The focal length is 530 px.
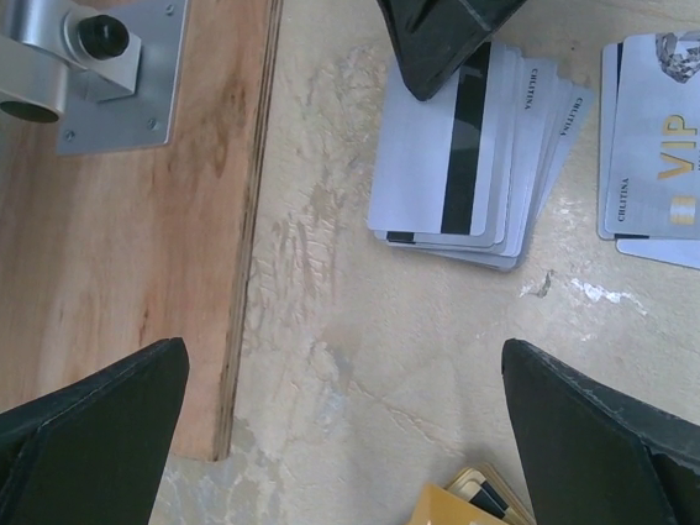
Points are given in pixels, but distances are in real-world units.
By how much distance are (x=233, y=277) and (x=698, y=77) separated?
0.754ft

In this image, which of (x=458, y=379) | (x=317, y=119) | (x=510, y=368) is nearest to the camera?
(x=510, y=368)

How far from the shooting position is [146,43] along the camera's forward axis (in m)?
0.34

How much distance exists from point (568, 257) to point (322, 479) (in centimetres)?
15.3

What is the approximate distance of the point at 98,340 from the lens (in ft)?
1.04

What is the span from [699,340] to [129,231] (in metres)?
0.30

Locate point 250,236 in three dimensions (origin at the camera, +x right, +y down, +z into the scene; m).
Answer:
(-0.054, -0.014, 0.291)

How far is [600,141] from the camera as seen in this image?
0.22 metres

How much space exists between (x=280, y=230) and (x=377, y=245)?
0.06m

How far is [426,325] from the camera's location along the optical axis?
0.797 ft

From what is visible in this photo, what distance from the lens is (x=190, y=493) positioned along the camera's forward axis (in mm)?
287

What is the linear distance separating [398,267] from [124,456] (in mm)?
163

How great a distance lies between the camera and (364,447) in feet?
0.81

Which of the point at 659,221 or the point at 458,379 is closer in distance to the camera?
the point at 659,221

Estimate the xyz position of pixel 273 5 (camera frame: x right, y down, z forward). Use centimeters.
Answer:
(-4.4, -14.7, 30.5)

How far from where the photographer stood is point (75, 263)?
337 millimetres

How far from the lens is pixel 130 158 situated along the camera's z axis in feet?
1.08

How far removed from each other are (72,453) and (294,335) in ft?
0.60

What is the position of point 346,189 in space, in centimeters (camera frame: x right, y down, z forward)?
(-0.2, -3.7, 27.3)

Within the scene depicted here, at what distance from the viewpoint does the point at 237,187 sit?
11.37 inches

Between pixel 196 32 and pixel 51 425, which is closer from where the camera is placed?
pixel 51 425

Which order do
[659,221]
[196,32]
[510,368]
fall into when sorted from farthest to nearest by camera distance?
1. [196,32]
2. [659,221]
3. [510,368]

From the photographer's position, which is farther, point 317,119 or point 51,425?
point 317,119
